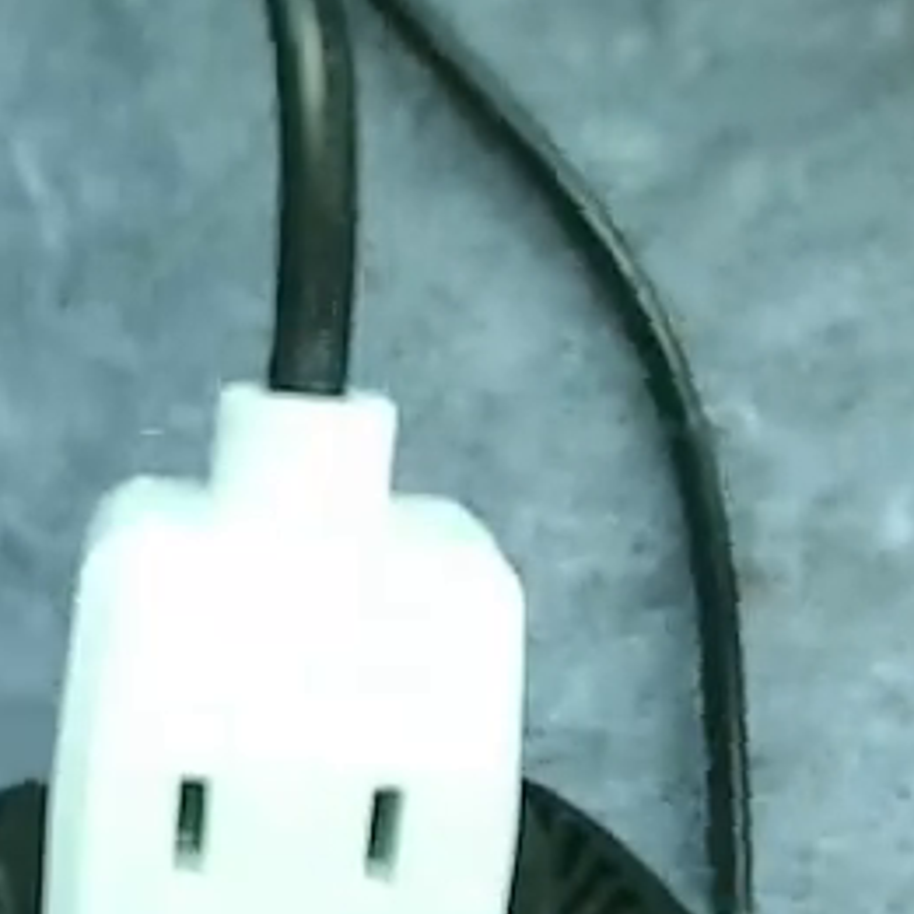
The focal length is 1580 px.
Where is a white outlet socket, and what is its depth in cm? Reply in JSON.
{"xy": [274, 866], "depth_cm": 10.6}
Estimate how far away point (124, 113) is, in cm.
13.0
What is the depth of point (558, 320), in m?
0.13
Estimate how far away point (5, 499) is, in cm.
13.7
